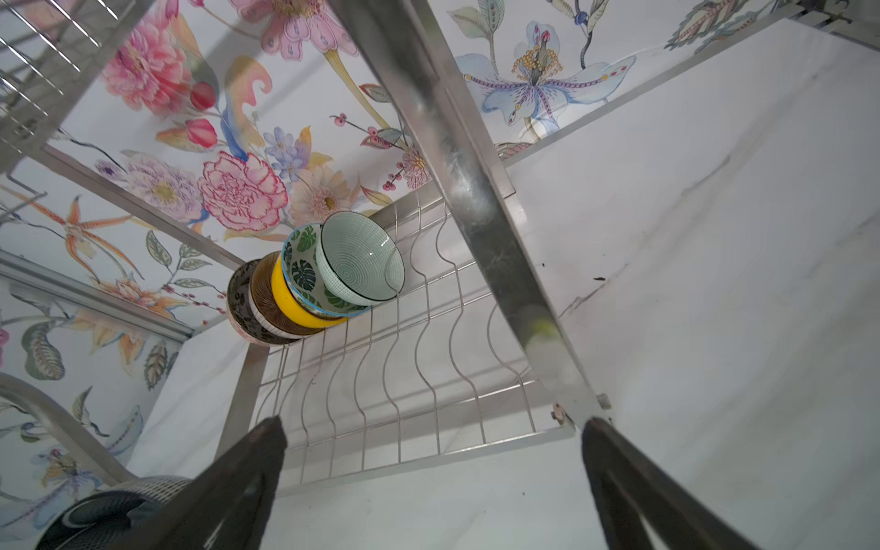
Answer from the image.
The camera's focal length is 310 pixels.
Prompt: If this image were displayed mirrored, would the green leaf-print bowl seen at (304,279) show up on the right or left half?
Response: right

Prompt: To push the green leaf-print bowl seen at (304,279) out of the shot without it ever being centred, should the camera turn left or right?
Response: right

